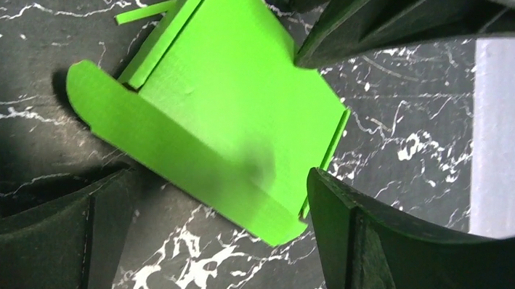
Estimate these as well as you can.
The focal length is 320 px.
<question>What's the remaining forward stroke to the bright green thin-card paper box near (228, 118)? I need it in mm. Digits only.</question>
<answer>24</answer>
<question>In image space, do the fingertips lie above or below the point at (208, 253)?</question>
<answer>above</answer>
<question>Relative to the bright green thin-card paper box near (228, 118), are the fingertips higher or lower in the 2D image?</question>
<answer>lower</answer>
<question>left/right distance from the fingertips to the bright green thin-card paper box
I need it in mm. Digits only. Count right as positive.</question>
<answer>+4</answer>
